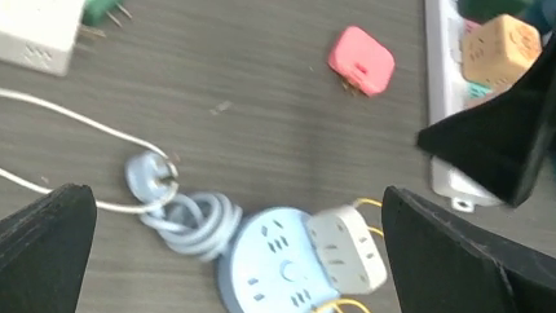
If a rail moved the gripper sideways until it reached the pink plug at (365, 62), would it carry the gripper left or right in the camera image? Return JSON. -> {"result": "right"}
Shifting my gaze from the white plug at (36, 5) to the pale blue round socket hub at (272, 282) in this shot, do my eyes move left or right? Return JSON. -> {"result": "right"}
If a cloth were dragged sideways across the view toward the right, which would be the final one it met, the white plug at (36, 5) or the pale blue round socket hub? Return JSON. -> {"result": "the pale blue round socket hub"}
